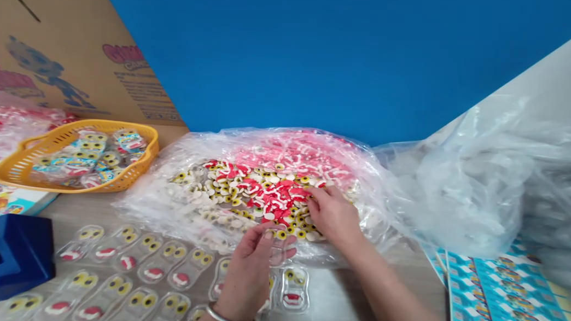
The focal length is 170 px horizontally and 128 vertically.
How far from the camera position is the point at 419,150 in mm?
473

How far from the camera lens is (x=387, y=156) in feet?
1.420

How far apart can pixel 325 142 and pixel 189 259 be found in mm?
410

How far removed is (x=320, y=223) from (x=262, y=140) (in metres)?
0.261

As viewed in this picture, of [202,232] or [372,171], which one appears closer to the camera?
[202,232]

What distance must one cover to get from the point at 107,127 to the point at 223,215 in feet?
1.370

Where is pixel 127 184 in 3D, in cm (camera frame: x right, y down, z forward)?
(-34.4, 7.0, 35.1)

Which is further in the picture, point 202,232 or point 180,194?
point 180,194

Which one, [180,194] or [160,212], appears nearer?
[160,212]

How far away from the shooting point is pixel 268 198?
0.373 m

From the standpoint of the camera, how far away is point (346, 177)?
0.366 metres

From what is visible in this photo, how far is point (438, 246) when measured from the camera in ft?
1.171

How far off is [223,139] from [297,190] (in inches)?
8.87

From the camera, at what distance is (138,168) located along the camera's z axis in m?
0.349

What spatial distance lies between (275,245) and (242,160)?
258mm

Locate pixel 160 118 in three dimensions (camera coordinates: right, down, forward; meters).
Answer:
(-0.383, -0.170, 0.513)

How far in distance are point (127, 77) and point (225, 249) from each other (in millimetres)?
552

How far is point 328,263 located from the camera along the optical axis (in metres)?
0.284

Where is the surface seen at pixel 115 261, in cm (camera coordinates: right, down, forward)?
(-29.6, 23.3, 27.0)

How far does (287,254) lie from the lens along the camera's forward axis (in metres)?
0.276

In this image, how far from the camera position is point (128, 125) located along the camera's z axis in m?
0.401
